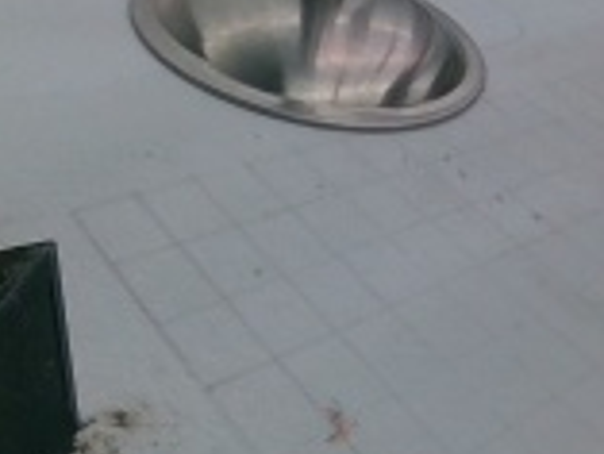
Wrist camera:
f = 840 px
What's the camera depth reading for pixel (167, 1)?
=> 34.2 centimetres
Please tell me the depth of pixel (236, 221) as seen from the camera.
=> 25.1 centimetres
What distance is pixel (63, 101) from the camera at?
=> 28.1 centimetres
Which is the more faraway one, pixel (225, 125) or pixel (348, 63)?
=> pixel (348, 63)
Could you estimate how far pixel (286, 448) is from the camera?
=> 19.2 centimetres
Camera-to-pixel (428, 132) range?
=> 31.2 centimetres
